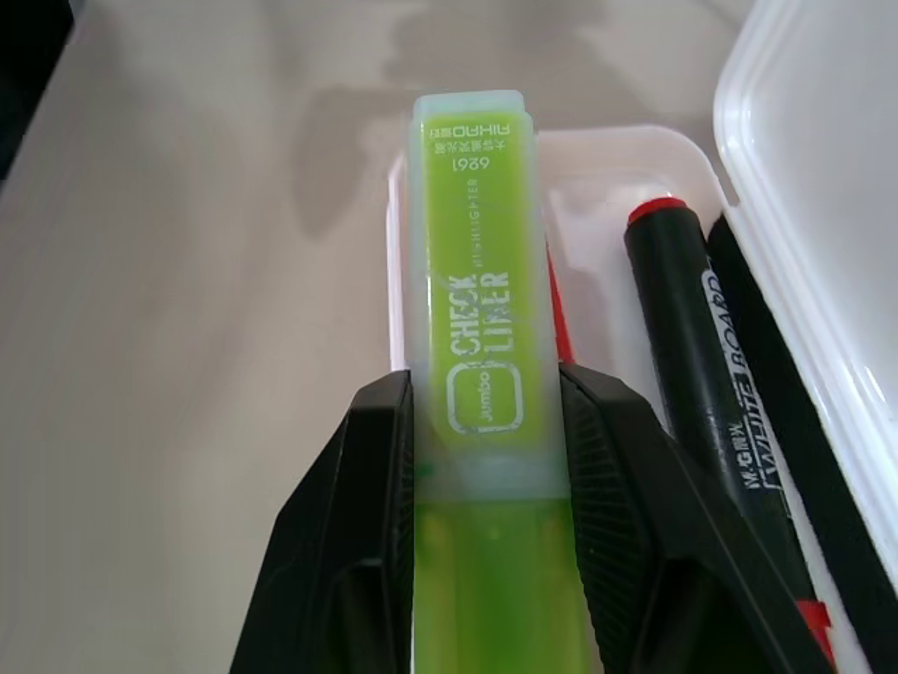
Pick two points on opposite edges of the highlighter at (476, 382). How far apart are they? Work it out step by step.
Physical size ≈ 2.4 cm
Edges: (416, 383), (559, 382)
Apparent size = √((559 - 416)² + (383 - 382)²) = 143 px
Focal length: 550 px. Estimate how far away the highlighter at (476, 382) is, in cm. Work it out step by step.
Distance = focal length · physical size / apparent size = 550 · 2.4 / 143 = 9.2 cm
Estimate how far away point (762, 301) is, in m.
0.136
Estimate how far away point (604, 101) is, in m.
0.177
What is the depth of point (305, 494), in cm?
6.8
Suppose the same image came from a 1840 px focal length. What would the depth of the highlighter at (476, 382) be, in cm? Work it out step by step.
Distance = focal length · physical size / apparent size = 1840 · 2.4 / 143 = 30.9 cm
